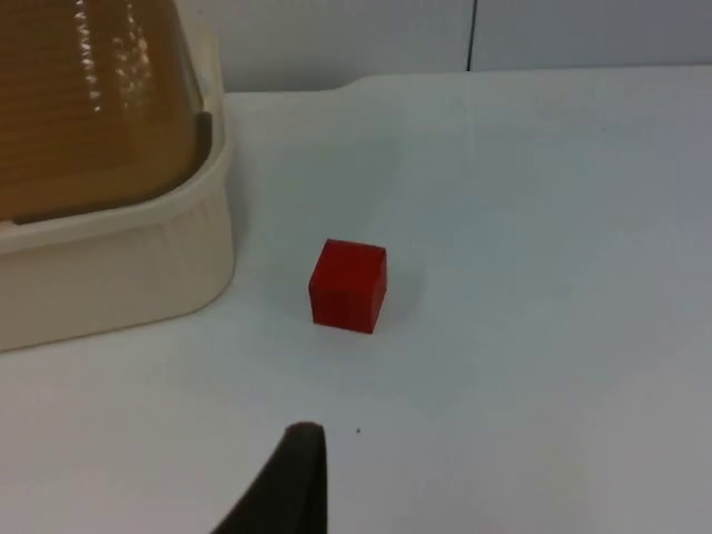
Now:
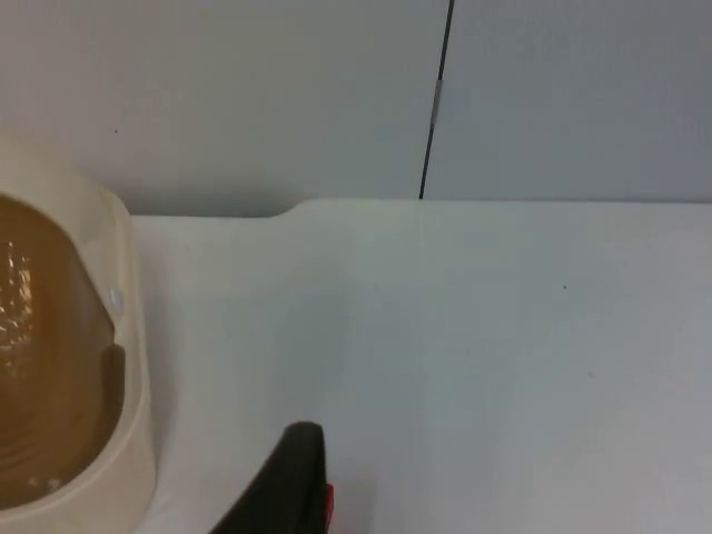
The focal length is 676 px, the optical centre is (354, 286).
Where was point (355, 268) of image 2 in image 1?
[407, 125]
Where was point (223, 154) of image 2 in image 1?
[289, 28]
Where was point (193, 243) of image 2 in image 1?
[263, 109]
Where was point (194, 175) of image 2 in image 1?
[264, 52]
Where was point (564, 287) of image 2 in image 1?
[602, 134]
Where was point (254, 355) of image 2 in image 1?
[317, 186]
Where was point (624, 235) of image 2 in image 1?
[660, 95]
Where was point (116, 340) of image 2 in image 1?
[204, 109]
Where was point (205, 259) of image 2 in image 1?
[273, 121]
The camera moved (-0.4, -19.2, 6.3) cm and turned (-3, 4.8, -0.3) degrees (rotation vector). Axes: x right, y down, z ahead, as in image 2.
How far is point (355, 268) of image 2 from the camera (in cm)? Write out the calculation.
In image 1: (407, 125)
Lens distortion: small
With the camera's turn undone = (407, 125) rotated by (3, -4.8, 0.3) degrees = (352, 88)
Parallax in y = 88 - 268 = -180 px
Pixels from centre = 88 - 286 = -198 px
Depth = (focal length * move down - pixels from centre * move ahead) / parallax = (676 * (-19.2) - (-198) * 6.3) / (-180) = (-12979.2 - (-1247.4)) / (-180) = -11731.8 / (-180) = 65.2 cm
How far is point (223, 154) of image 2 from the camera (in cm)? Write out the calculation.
In image 1: (289, 28)
Lens distortion: small
With the camera's turn undone = (289, 28) rotated by (3, -4.8, 0.3) degrees = (231, -17)
Parallax in y = -17 - 154 = -171 px
Pixels from centre = -17 - 286 = -303 px
Depth = (focal length * move down - pixels from centre * move ahead) / parallax = (676 * (-19.2) - (-303) * 6.3) / (-171) = (-12979.2 - (-1908.9)) / (-171) = -11070.3 / (-171) = 64.7 cm
